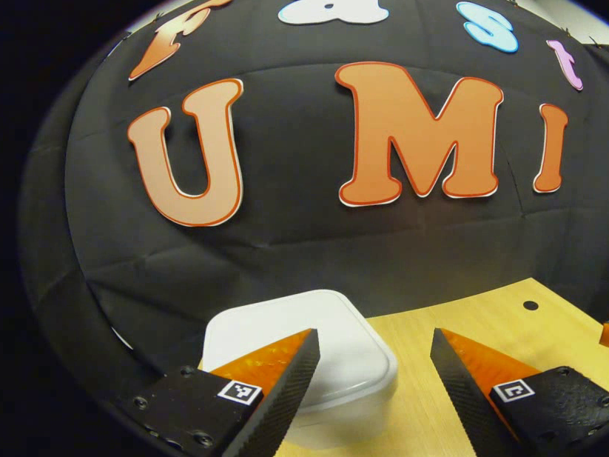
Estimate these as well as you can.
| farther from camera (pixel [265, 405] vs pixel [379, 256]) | Pixel [379, 256]. |
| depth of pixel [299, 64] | 0.338 m. |
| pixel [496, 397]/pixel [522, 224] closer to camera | Pixel [496, 397]. |
